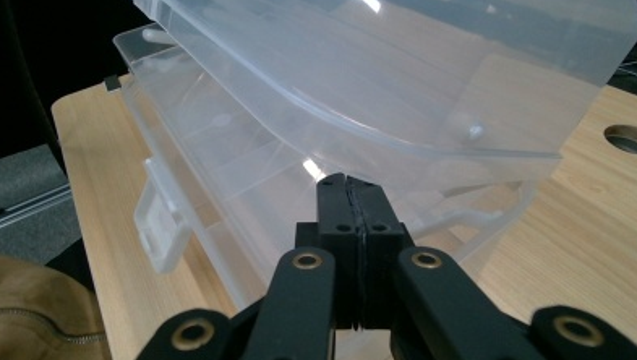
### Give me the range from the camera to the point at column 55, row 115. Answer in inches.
19.4 inches.

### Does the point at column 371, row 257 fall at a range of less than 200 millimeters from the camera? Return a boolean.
True

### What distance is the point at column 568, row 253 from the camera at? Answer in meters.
0.285 meters.

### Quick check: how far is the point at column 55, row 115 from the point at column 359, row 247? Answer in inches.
22.5 inches.

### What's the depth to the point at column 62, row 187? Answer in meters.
1.233 meters.

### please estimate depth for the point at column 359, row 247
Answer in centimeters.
8.0 centimeters.

